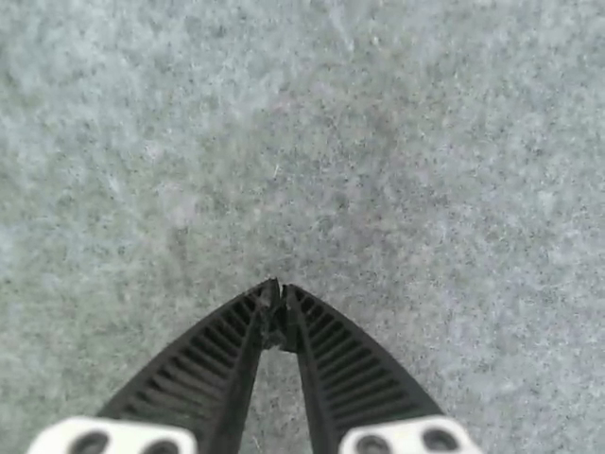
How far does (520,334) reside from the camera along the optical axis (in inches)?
6.94

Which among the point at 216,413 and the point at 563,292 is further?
the point at 563,292

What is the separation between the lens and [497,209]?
0.182 meters

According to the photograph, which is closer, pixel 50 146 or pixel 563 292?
pixel 50 146

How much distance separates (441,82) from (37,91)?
15.5 centimetres

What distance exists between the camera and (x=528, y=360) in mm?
176

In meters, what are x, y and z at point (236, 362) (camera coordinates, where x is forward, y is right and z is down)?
(0.096, -0.017, 0.030)

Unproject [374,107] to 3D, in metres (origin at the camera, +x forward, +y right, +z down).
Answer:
(0.174, 0.026, -0.049)

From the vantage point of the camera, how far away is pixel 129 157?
0.148 meters

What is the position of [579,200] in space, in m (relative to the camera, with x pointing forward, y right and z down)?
(0.193, 0.121, -0.012)

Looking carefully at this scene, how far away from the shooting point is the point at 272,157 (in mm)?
160

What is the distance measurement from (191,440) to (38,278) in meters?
0.093

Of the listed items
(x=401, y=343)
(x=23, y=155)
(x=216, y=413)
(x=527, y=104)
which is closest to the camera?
(x=216, y=413)

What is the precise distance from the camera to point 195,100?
0.513ft

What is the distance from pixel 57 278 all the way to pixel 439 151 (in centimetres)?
14.9

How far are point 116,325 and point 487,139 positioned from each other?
16.3cm

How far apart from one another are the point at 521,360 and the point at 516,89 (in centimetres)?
11.9

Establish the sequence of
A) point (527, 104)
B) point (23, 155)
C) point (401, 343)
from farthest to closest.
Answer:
point (527, 104), point (401, 343), point (23, 155)

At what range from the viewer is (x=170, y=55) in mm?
156

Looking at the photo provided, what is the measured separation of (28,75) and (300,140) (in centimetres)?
9.5

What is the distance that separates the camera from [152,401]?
3.25 inches

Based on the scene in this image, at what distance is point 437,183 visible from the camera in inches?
6.94
